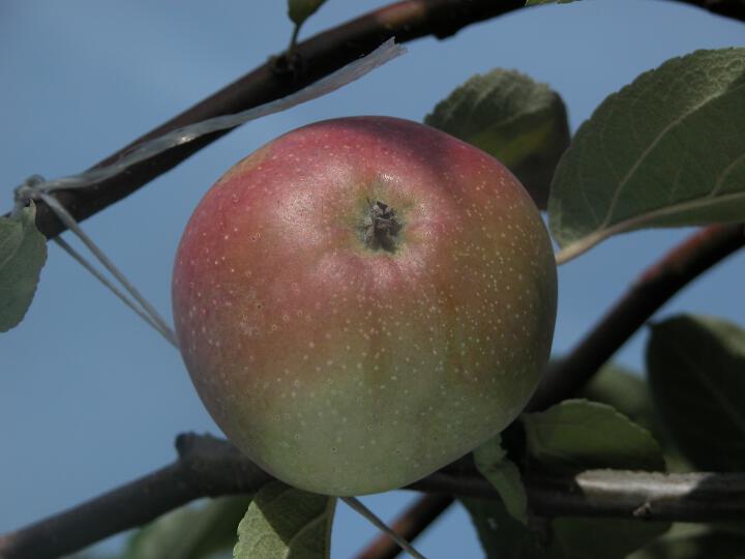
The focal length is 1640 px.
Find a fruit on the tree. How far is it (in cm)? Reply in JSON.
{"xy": [365, 303], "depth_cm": 26.9}
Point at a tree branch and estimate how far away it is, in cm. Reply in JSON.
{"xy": [409, 525], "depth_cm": 42.1}
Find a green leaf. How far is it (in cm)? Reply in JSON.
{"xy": [509, 124], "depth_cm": 35.7}
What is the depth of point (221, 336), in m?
0.28
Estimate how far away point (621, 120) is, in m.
0.32
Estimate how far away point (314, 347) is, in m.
0.27
